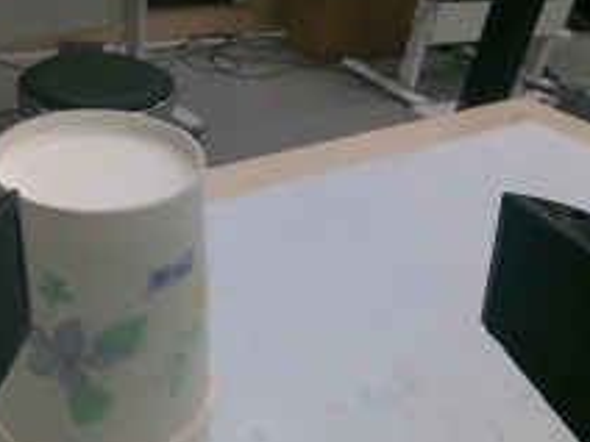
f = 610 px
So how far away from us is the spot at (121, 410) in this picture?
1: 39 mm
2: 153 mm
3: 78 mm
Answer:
2
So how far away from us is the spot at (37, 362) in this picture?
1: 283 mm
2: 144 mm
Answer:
2
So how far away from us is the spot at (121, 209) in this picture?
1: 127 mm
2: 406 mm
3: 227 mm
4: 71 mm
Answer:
1
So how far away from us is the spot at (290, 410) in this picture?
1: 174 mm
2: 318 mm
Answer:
2
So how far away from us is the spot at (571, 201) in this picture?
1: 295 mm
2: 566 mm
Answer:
2
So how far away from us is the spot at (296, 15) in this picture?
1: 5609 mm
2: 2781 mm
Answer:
2
